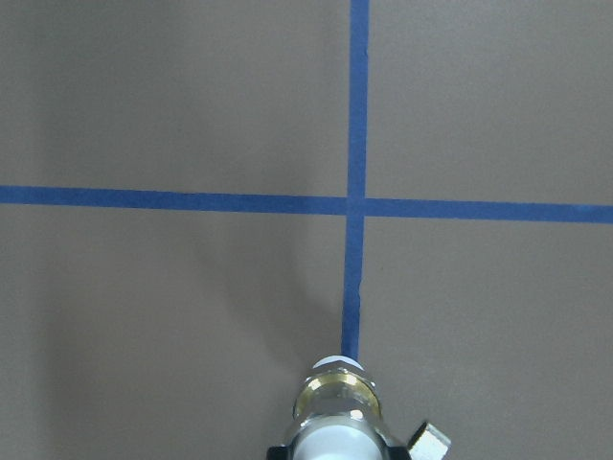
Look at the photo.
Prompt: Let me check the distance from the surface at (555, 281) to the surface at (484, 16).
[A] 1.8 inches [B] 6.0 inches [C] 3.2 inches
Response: B

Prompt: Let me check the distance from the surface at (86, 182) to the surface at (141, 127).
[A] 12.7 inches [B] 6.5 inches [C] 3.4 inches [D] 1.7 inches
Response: D

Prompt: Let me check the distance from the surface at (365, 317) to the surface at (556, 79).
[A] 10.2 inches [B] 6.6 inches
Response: B

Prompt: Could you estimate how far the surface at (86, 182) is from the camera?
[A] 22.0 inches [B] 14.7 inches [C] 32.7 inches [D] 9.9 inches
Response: D

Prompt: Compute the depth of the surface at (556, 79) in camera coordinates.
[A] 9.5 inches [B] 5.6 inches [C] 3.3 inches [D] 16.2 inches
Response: A

